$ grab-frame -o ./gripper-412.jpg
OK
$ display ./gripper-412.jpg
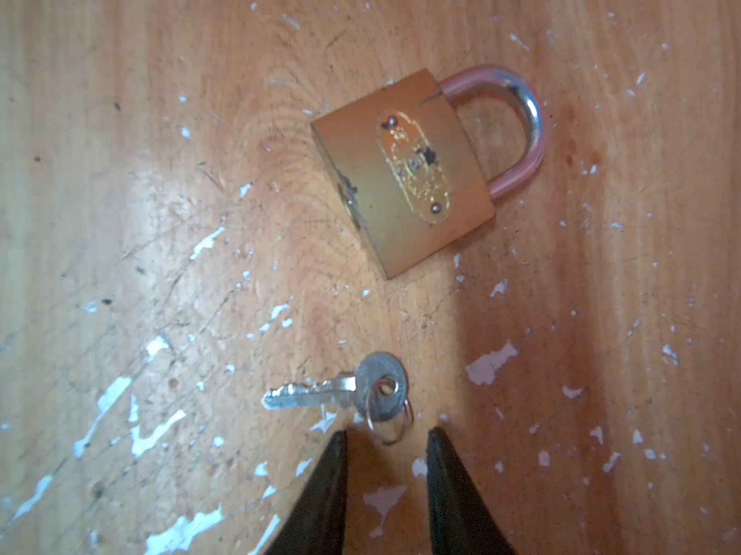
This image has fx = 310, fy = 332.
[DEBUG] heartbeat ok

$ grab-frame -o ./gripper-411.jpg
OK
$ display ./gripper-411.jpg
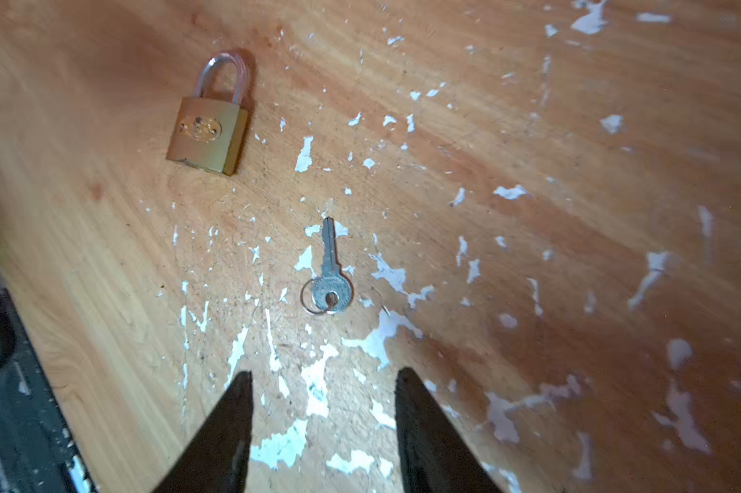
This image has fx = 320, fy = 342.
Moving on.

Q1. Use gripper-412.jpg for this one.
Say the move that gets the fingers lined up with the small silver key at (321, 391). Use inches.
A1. left by 0.8 inches, up by 0.4 inches

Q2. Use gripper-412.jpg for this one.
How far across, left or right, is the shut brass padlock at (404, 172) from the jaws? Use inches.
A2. right by 0.2 inches

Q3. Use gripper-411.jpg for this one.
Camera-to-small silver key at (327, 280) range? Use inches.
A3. 6.4 inches

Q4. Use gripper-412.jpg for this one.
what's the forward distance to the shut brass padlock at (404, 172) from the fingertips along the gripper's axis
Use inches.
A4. 1.1 inches

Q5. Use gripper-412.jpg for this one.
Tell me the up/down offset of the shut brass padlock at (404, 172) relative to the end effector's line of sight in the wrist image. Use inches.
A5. up by 2.8 inches

